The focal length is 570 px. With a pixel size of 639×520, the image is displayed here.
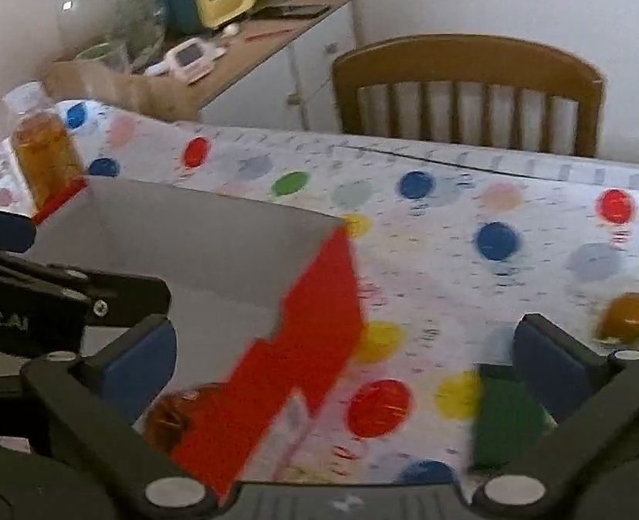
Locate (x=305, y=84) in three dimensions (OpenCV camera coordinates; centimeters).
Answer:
(-2.8, -33.8, 108.8)

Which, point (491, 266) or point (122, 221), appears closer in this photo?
point (491, 266)

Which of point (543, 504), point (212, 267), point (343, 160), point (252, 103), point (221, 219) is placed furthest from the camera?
point (252, 103)

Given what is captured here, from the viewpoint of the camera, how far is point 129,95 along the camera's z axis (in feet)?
2.570

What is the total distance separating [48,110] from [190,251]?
0.228 m

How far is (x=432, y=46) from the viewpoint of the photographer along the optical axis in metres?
0.859

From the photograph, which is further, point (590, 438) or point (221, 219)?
point (221, 219)

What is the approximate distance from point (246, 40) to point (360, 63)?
0.251 meters

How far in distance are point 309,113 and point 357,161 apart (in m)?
0.502

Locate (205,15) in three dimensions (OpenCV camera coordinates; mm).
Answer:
(-225, -464, 1030)

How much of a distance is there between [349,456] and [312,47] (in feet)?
2.942

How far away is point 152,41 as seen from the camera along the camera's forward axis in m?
0.992

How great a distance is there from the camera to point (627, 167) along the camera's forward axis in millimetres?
551

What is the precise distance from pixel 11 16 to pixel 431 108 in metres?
0.750

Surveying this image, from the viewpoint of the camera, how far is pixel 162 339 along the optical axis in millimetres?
120

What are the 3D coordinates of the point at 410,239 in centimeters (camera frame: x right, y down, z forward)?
(8.4, -1.9, 53.1)

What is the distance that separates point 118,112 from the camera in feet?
2.431

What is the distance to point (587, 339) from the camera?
15.71 inches

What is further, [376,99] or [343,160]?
[376,99]

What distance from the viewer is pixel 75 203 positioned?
505 mm

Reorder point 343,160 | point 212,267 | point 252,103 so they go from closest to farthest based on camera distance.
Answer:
point 212,267 → point 343,160 → point 252,103

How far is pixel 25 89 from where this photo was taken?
1.722 feet

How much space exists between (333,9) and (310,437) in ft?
3.257
